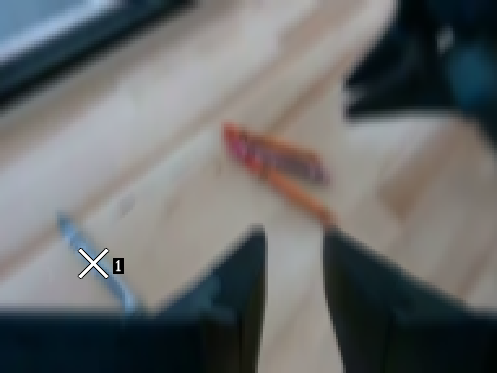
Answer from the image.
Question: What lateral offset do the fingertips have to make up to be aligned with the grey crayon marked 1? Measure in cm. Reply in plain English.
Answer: My estimate is 12.4 cm left.

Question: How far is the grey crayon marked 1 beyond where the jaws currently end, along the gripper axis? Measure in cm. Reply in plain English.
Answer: 9.3 cm along the approach axis.

